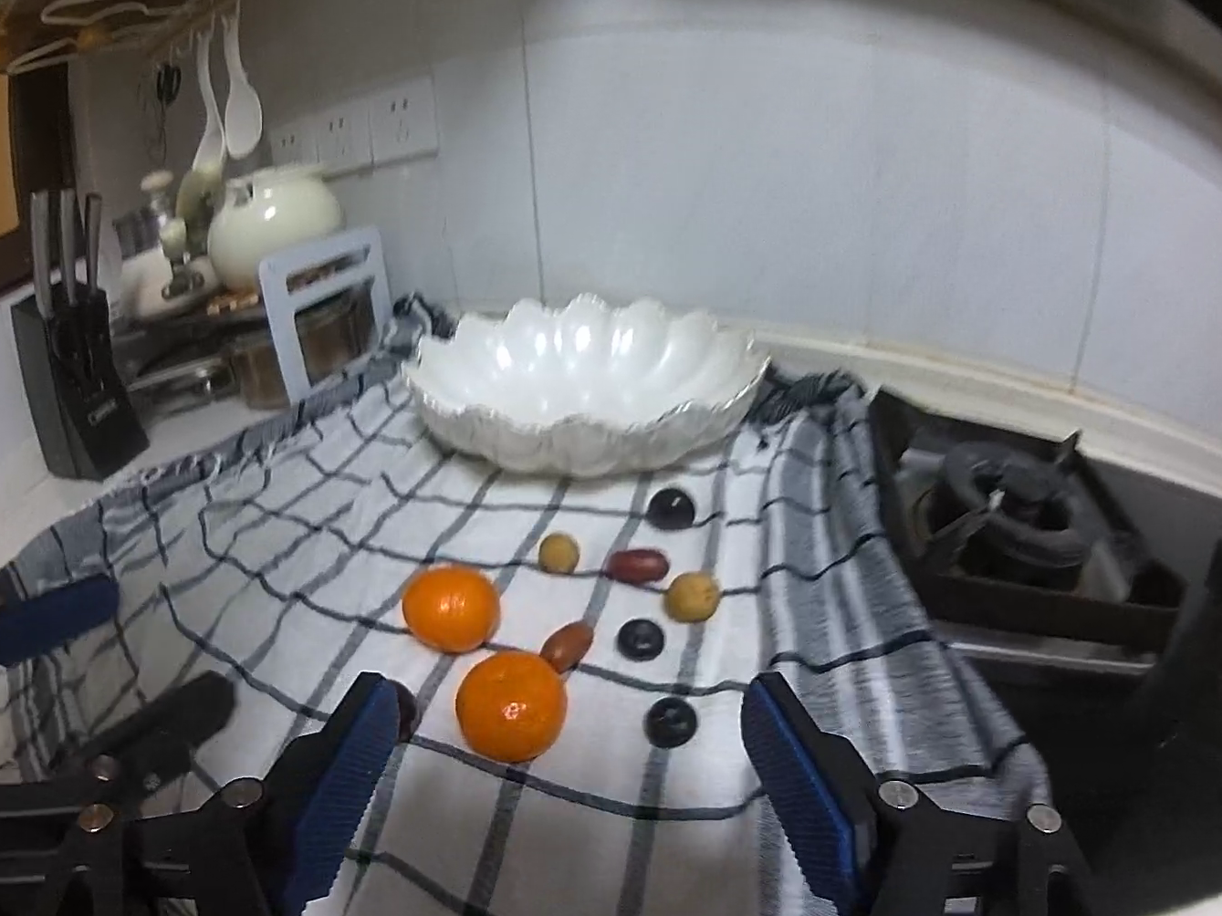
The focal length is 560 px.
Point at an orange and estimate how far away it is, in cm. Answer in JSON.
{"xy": [513, 696], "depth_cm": 21.1}
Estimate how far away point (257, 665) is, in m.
0.26
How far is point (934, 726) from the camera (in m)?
0.19
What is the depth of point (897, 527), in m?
0.25
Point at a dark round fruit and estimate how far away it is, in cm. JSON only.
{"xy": [640, 639], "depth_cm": 25.7}
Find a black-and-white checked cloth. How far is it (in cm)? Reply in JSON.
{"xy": [599, 910], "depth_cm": 16.4}
